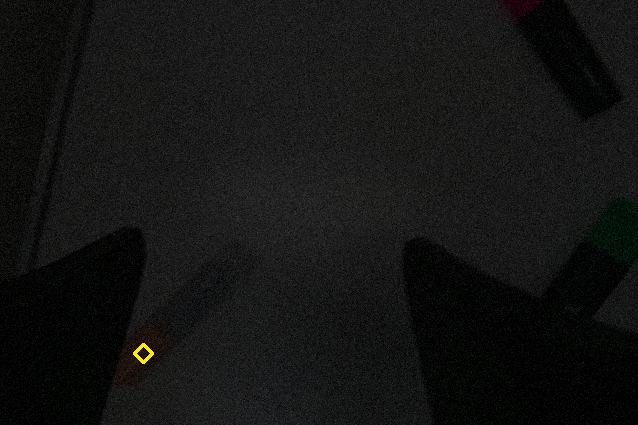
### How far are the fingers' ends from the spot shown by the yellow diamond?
Distance is 7 inches.

